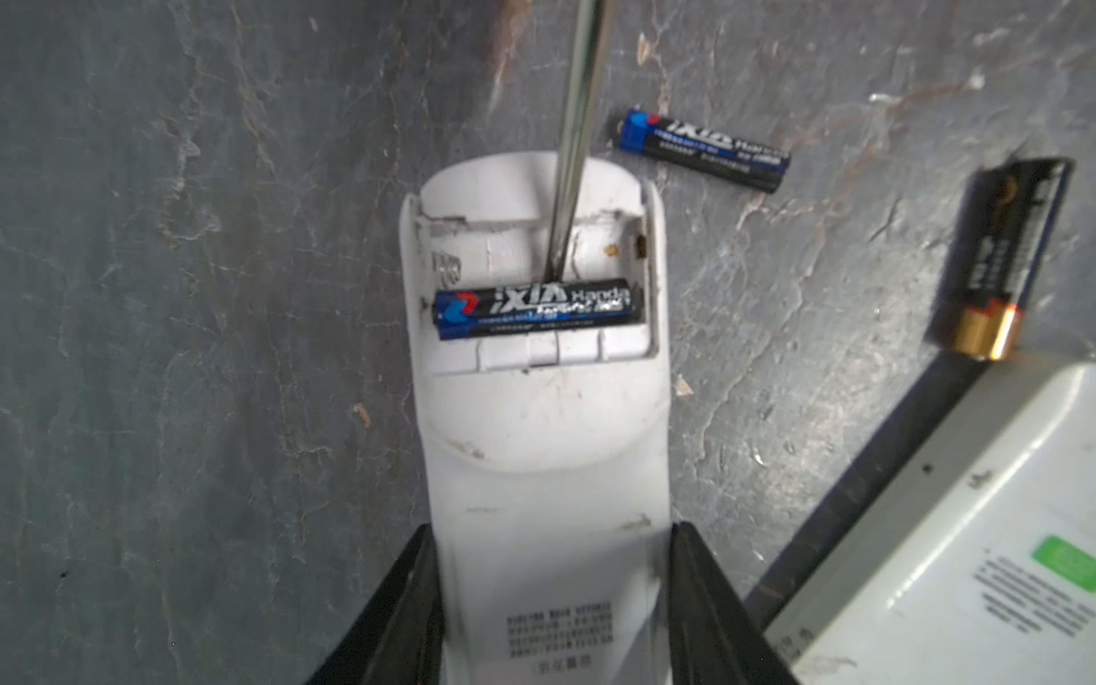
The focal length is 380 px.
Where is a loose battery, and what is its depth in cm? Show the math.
Location: (702, 149)
Edges: (608, 123), (784, 174)
Size in pixels = √((784 - 608)² + (174 - 123)²) = 183 px
True size ≈ 4.8 cm
Depth = focal length · true size / size in pixels = 380 · 4.8 / 183 = 10.0 cm
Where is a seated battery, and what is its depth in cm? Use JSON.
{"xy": [537, 309], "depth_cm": 7.6}
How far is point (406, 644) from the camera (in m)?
0.07
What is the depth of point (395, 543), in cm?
14.4
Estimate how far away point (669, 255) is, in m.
0.11
